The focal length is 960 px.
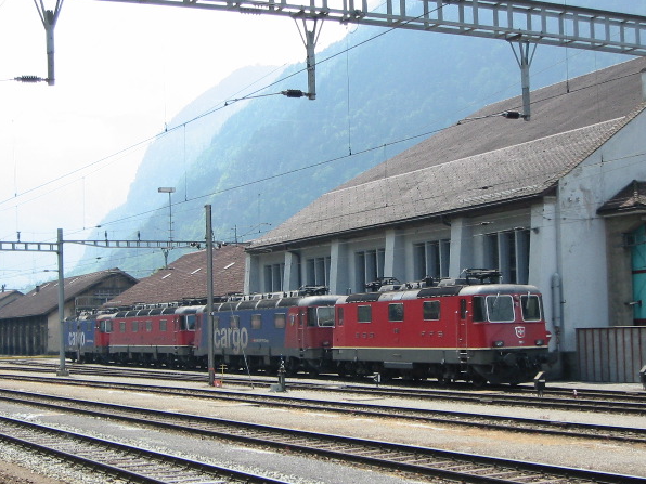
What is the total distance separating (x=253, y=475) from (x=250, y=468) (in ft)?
4.53

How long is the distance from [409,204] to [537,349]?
14396mm

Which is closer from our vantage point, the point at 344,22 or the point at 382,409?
the point at 344,22

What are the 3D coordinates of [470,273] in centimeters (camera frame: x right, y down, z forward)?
(477, 101, 3099)

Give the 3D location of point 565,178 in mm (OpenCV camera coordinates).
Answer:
(8759, -2312, 34812)

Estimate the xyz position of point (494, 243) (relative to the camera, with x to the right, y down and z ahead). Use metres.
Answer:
(6.88, 0.04, 38.51)

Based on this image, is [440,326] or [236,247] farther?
[236,247]

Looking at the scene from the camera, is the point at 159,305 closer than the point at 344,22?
No

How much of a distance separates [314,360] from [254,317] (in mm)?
4991

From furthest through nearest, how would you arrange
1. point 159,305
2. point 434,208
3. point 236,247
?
point 236,247 > point 159,305 > point 434,208

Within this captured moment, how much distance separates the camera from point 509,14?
1936 cm

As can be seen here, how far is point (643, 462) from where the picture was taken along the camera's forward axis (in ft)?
47.0

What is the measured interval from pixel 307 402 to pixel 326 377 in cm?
1352

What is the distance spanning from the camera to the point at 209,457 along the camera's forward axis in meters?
16.2

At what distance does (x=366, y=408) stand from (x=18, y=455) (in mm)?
9526

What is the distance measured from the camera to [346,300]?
35.8m

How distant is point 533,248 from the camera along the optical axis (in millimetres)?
35450

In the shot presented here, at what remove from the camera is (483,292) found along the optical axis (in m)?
29.6

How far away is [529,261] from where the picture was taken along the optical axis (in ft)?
118

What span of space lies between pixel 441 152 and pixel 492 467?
37668mm

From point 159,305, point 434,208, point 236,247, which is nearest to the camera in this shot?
point 434,208

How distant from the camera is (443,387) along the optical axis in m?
31.5

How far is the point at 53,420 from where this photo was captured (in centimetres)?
2364
